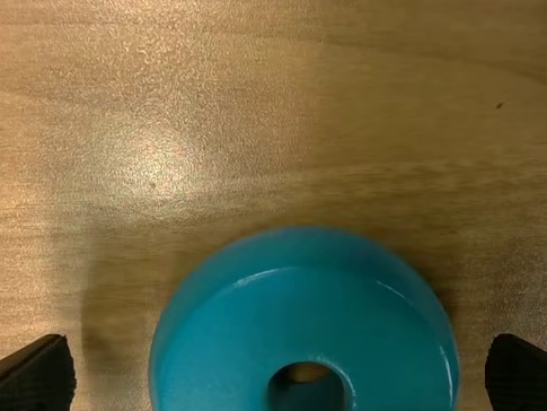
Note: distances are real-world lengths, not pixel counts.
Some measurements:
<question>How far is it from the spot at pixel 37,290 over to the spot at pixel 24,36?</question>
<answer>Just about 54 millimetres.</answer>
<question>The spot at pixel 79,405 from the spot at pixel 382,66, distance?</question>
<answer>I'd say 104 millimetres.</answer>
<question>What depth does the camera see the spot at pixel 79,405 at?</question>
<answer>It's 105 millimetres away.</answer>
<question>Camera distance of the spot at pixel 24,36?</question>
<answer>Approximately 86 millimetres.</answer>
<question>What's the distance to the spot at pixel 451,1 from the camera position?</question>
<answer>It's roughly 85 millimetres from the lens.</answer>
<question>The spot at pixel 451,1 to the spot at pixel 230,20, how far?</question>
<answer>Around 43 millimetres.</answer>
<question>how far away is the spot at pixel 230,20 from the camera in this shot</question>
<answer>That's 86 millimetres.</answer>
